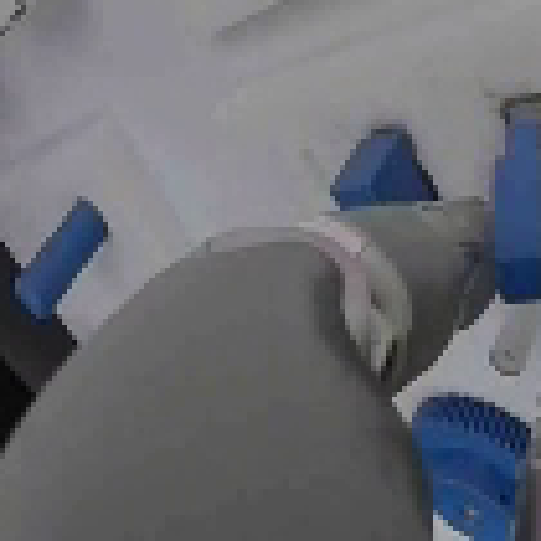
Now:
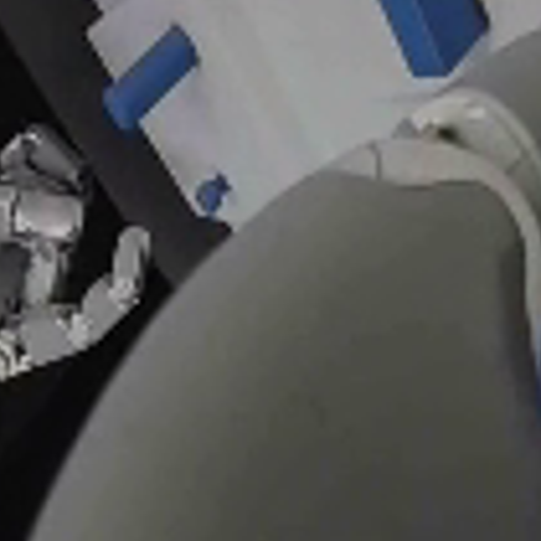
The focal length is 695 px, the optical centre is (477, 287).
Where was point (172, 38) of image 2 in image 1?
[80, 215]
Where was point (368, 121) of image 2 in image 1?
hidden
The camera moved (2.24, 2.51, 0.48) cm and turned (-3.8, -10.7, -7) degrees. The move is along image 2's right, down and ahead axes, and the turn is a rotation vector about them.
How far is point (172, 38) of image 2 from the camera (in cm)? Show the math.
Same point in image 1: (80, 215)
Lens distortion: too large to triangulate
Depth by eye ≈ 24.9 cm
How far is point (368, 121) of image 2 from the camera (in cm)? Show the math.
Same point in image 1: hidden, so can't triangulate
Depth by eye ≈ 23.1 cm
